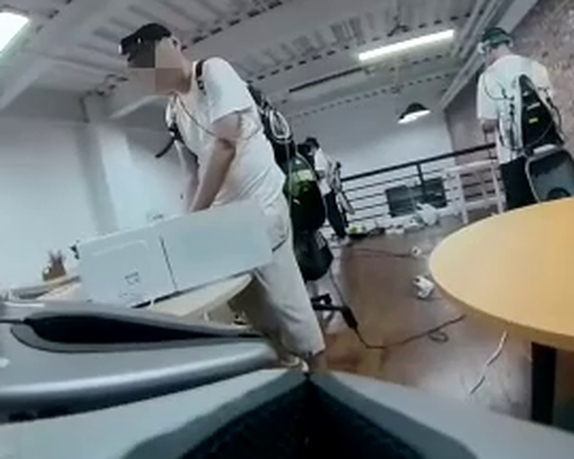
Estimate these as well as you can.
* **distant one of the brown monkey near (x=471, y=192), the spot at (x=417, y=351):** not in view
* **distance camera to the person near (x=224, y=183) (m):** 1.26
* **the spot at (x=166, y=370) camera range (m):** 0.09
